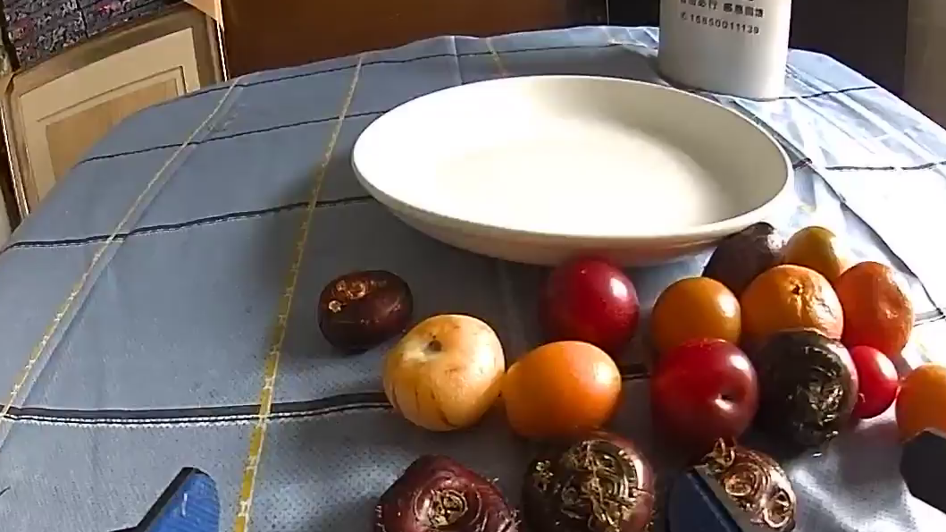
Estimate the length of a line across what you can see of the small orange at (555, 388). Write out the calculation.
Physical size ≈ 4.0 cm
Edges: (502, 398), (620, 378)
Apparent size = √((620 − 502)² + (398 − 378)²) = 120 px
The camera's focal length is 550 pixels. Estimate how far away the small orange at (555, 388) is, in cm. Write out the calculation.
Distance from the camera = focal length × physical size / apparent size = 550 × 4.0 / 120 = 18.3 cm
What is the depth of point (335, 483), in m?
0.18
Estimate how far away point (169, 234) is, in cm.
33.5
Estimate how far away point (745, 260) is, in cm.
20.2
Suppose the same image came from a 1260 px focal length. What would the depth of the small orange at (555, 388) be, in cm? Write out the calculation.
Distance from the camera = focal length × physical size / apparent size = 1260 × 4.0 / 120 = 42.0 cm
